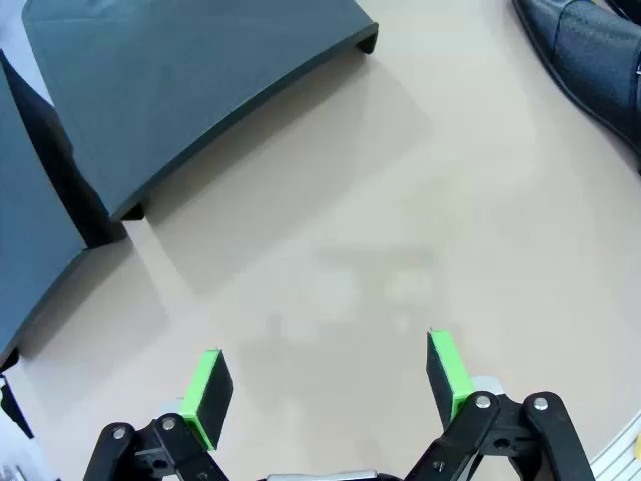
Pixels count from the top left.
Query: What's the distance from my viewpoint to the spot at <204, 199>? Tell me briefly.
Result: Estimated at 268 mm.
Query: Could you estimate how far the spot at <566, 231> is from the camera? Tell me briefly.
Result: 226 mm from the camera.
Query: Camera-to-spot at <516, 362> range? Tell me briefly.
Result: 224 mm.
